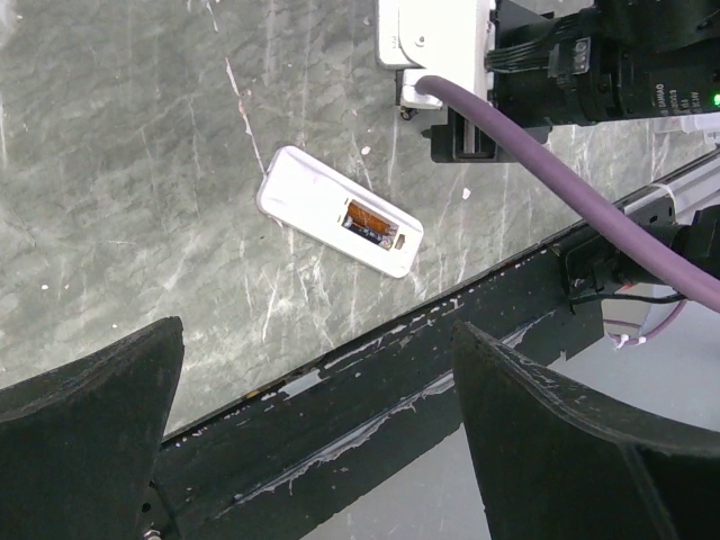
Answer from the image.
### Can you measure the surface at (417, 111) to the black rail at (366, 405) in inches? Round it. Answer in a sentence.
Measured point to point, the surface at (417, 111) and the black rail at (366, 405) are 9 inches apart.

### Give me the depth of the black rail at (366, 405). I need it in inches. Round it. Answer in a sentence.
The depth of the black rail at (366, 405) is 15 inches.

### Is it the case that the surface at (282, 368) lies farther from the camera than the surface at (179, 156)? Reply YES or NO.
YES

